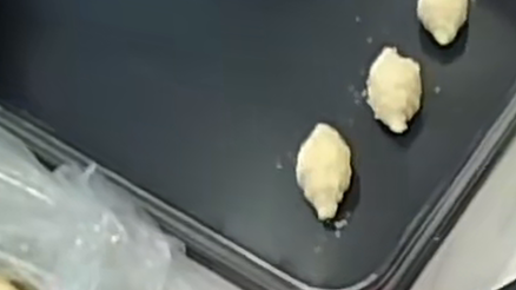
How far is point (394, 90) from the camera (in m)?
0.600
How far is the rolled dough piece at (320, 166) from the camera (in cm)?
58.5
